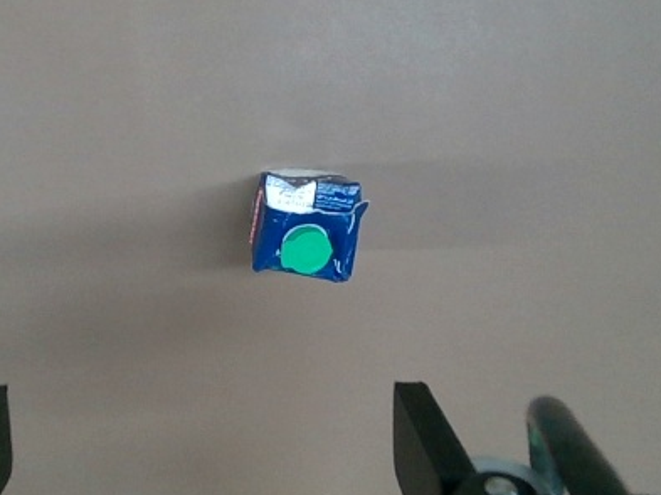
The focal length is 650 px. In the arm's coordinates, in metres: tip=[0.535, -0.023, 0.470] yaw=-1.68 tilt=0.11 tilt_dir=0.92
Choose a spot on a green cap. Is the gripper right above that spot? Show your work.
Green cap: pixel (305, 246)
Where the gripper would land: (262, 221)
Error right in the picture ≈ 0.029 m
Error up in the picture ≈ -0.016 m
Picture right, in the arm's axes = (cos(yaw), sin(yaw)) = (cos(-1.68), sin(-1.68)) = (-0.109, -0.994)
Picture up, in the arm's axes = (-sin(yaw), cos(yaw)) = (0.994, -0.109)
Move = error right * picture right + error up * picture up = 0.029 * (-0.109, -0.994) + (-0.016) * (0.994, -0.109) = (-0.019, -0.027) m
New position = tip + move = (0.535, -0.023) + (-0.019, -0.027) = (0.516, -0.050) m
Distance to move = sqrt((-0.019)^2 + (-0.027)^2) = 0.033 m
Lined up (within 0.02 m)? 0.033 >= 0.02, so no
